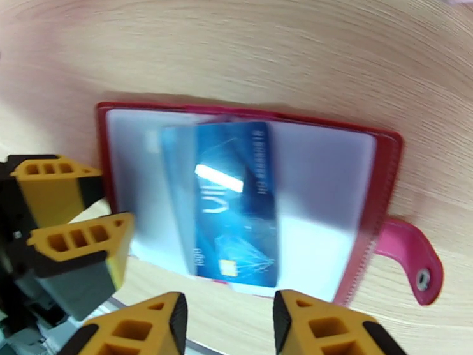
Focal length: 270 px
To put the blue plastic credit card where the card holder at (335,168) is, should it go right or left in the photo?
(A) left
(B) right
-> B
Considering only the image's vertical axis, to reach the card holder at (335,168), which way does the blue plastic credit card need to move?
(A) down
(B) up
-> B
